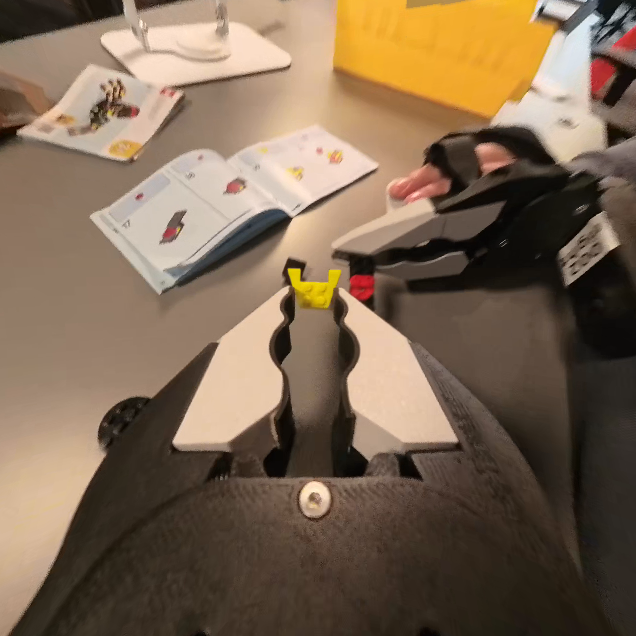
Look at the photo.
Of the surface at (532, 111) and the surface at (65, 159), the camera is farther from the surface at (532, 111).
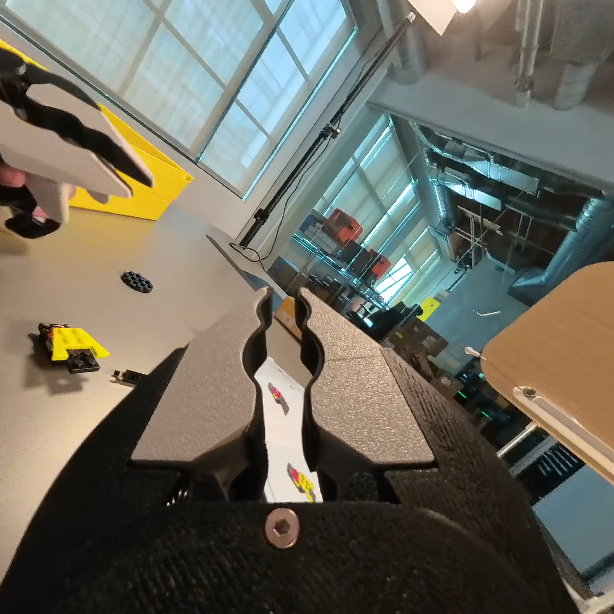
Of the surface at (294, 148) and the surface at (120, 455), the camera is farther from the surface at (294, 148).
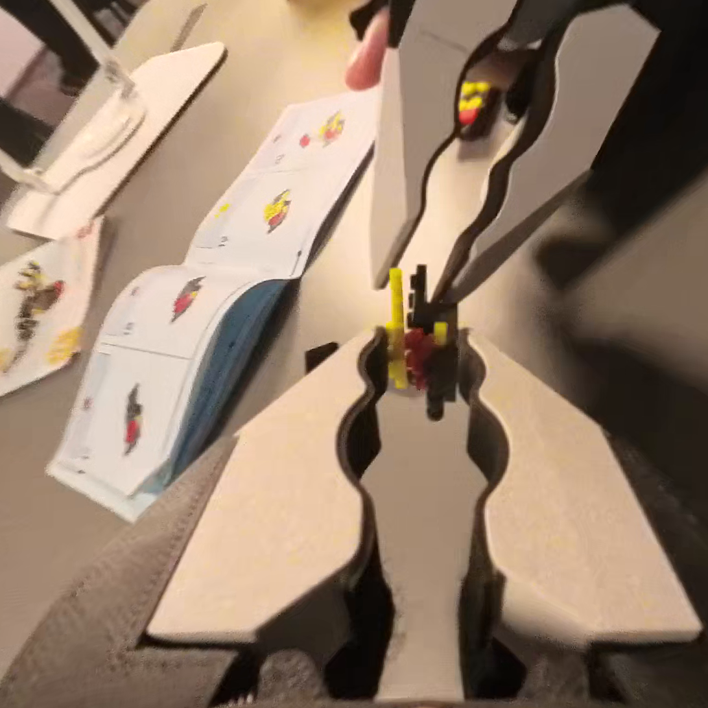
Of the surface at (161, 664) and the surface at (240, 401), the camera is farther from the surface at (240, 401).
